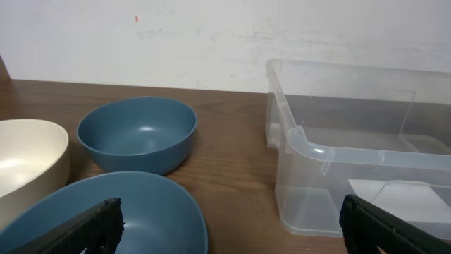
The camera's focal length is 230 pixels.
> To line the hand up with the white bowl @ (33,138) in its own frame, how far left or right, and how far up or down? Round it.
28 centimetres left; 9 centimetres down
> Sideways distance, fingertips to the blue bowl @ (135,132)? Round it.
16 centimetres left
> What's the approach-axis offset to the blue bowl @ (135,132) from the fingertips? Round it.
about 28 centimetres
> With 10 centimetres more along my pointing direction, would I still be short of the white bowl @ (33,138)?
yes
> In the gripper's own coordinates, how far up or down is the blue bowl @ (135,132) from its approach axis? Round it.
11 centimetres down
